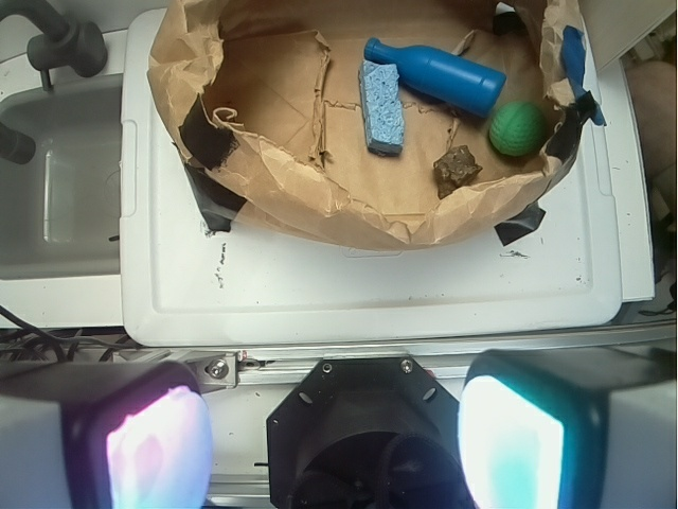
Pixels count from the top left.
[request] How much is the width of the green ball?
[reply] About 1.6 inches, judging by the image.
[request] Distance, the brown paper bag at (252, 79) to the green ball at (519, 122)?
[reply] Straight line: 8.3 inches.
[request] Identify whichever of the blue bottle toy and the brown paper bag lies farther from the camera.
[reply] The brown paper bag is further.
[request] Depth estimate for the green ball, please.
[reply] Approximately 9.8 inches.
